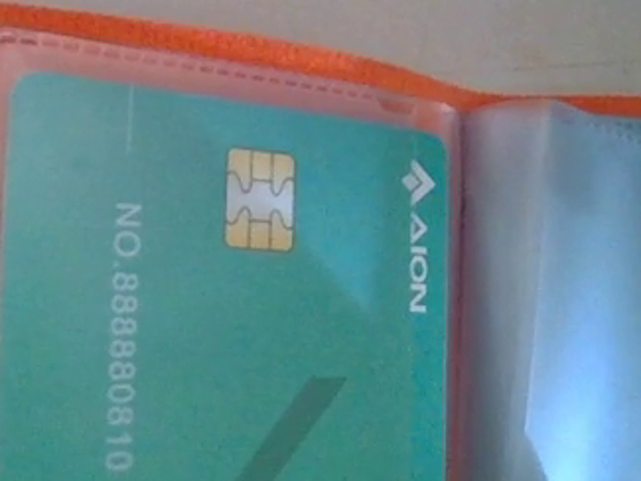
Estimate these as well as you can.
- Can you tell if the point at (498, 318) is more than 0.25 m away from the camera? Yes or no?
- No.
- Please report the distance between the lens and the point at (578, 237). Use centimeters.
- Somewhere near 10.4 cm.
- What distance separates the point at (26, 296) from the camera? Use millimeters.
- That's 71 mm.
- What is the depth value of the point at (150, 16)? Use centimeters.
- I'd say 10.7 cm.
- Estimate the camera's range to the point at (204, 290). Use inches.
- It's 3.1 in away.
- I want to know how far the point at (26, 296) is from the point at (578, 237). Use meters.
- 0.069 m or so.
